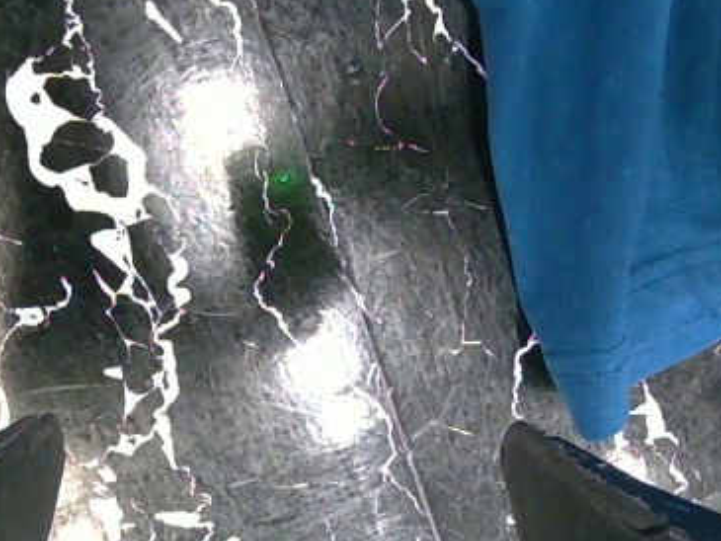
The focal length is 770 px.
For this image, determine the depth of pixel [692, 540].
0.090 meters.
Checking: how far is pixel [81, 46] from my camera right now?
0.178 meters.
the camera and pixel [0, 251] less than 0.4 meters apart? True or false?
True.
